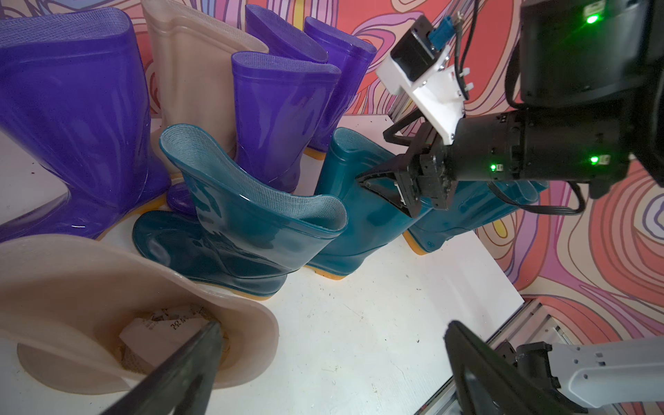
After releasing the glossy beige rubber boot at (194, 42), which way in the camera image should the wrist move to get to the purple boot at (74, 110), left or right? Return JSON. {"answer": "left"}
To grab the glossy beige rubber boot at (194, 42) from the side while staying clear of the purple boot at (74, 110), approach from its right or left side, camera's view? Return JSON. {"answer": "right"}
